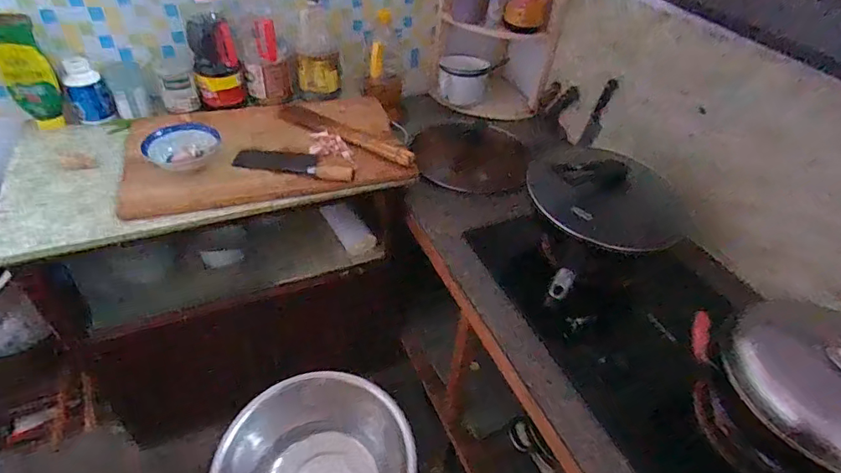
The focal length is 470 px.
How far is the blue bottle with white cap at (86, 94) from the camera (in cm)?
105.9
